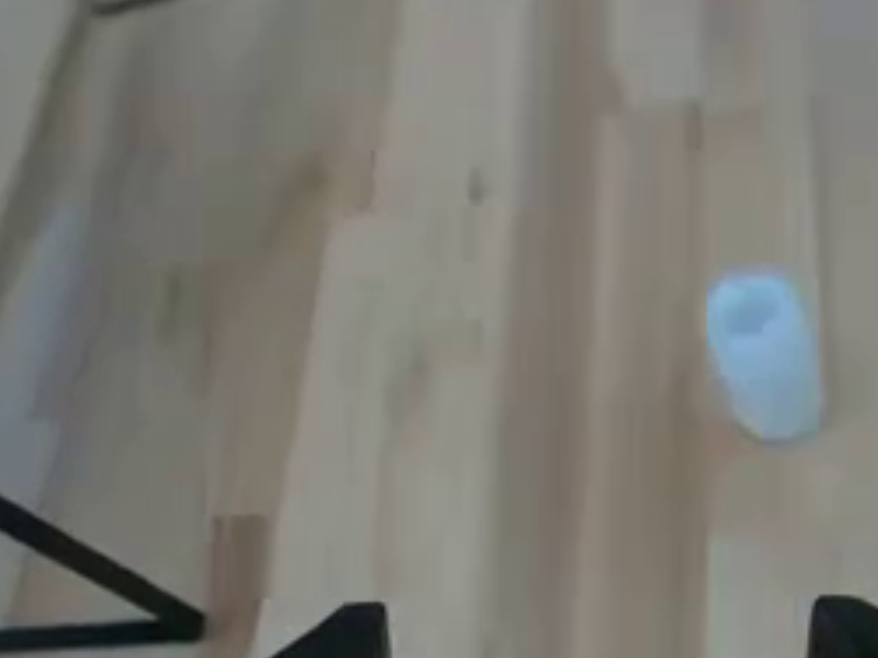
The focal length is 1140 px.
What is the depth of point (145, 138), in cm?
61.3
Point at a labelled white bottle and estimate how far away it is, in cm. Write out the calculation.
Location: (767, 358)
Endpoints: (714, 369), (816, 343)
Size in the image = sqrt((816 - 714)^2 + (369 - 343)^2) = 105 px
Physical size: about 3.3 cm
Depth = focal length * physical size / size in the image = 1140 * 3.3 / 105 = 35.8 cm
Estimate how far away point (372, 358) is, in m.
0.484
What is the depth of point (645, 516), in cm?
40.4
